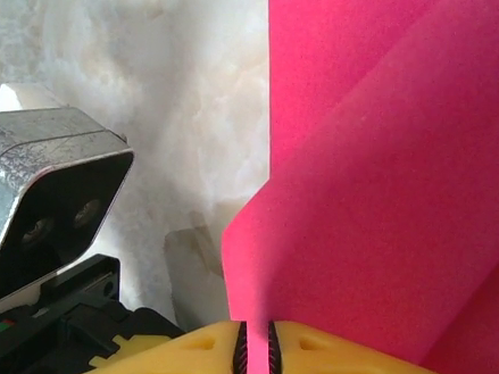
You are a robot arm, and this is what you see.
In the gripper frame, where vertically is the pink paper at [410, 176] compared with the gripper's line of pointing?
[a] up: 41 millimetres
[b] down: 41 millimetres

a

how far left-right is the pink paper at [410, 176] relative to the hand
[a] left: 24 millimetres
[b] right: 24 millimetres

b

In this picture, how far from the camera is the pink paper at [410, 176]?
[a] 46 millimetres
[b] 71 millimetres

b

